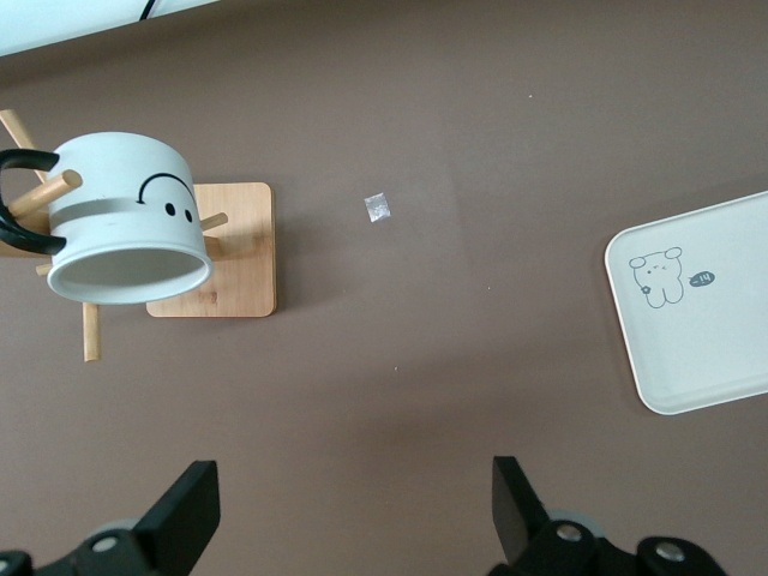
How long is a straight line from the fingertips to the black handle at [22, 239] (centimetres)? Number only.
=> 22.5
